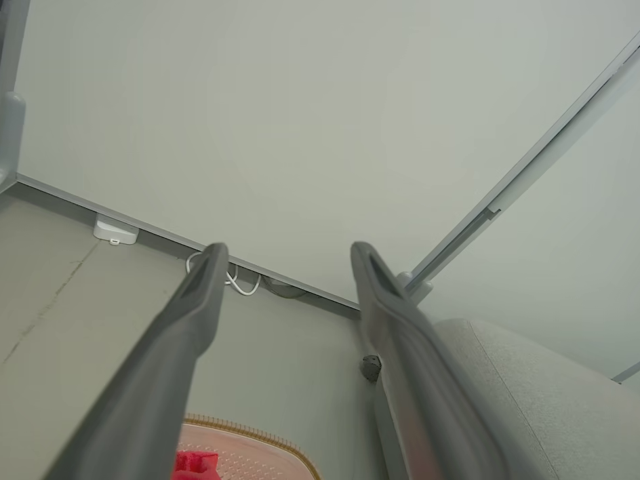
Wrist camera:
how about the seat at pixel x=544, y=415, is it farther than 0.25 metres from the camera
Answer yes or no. Yes
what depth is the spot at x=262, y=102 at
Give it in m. Approx. 0.613 metres
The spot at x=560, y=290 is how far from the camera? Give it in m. Approx. 1.025 metres
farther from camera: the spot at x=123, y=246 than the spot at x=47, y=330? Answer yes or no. Yes
